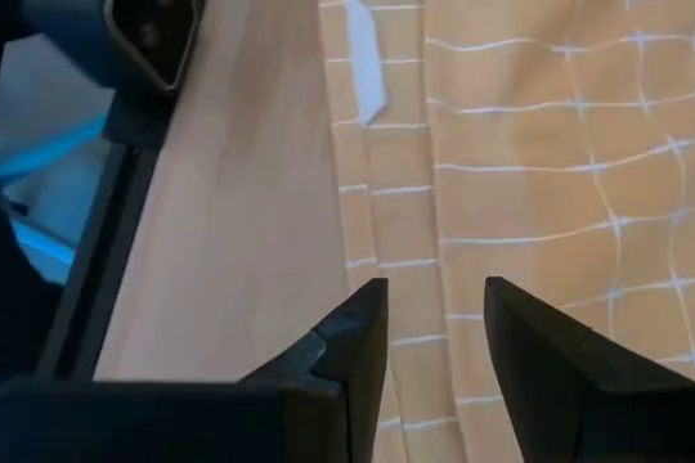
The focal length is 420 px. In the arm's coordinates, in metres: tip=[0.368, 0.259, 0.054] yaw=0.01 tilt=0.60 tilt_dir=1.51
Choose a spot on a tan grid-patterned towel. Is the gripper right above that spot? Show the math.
Tan grid-patterned towel: pixel (578, 161)
Going straight down, the gripper lands at: (417, 314)
Offset right in the image ~ 0.056 m
Offset up in the image ~ 0.052 m
Image right, in the arm's axes = (cos(yaw), sin(yaw)) = (cos(0.01), sin(0.01)) = (1.000, 0.010)
Image up, in the arm's axes = (-sin(yaw), cos(yaw)) = (-0.010, 1.000)
Move = offset right * image right + offset up * image up = 0.056 * (1.000, 0.010) + 0.052 * (-0.010, 1.000) = (0.055, 0.053) m
Target = tip + move = (0.368, 0.259) + (0.055, 0.053) = (0.423, 0.312) m
Distance to move = sqrt(0.055**2 + 0.053**2) = 0.076 m
Lined up (within 0.02 m)? 0.076 >= 0.02, so no
